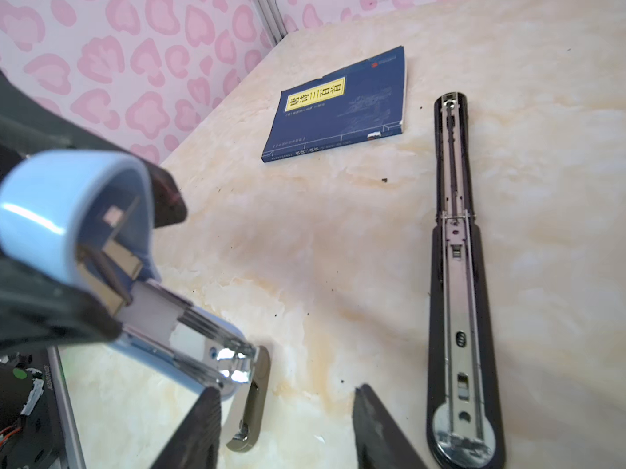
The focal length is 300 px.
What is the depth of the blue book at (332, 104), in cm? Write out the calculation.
Physical size ≈ 18.2 cm
Opposite edges: (275, 116), (404, 89)
Size in the image = sqrt((404 - 275)^2 + (116 - 89)^2) = 132 px
Distance from the camera = focal length * physical size / size in the image = 300 * 18.2 / 132 = 41.4 cm
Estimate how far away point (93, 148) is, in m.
0.067
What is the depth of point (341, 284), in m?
0.253
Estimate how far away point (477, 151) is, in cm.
27.0
